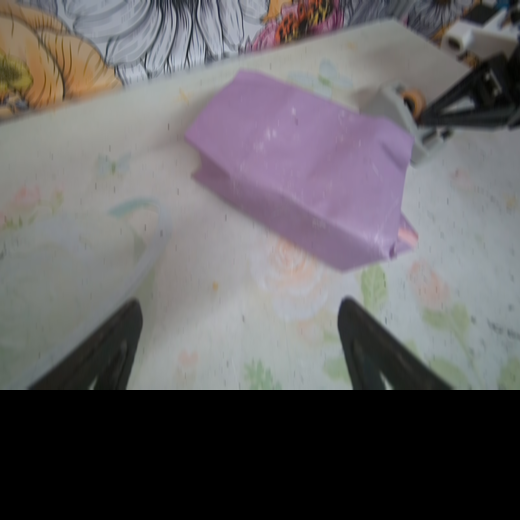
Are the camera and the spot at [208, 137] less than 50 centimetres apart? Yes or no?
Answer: Yes
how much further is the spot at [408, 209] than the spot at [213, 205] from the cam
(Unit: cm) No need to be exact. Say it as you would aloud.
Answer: Four centimetres
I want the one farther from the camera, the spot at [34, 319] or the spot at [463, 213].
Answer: The spot at [463, 213]
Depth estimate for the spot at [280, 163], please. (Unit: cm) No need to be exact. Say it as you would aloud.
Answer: Twenty-one centimetres
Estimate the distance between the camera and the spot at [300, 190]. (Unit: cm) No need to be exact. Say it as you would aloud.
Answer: Nineteen centimetres
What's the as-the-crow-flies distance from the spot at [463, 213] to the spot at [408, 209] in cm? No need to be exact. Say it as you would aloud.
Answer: Eight centimetres
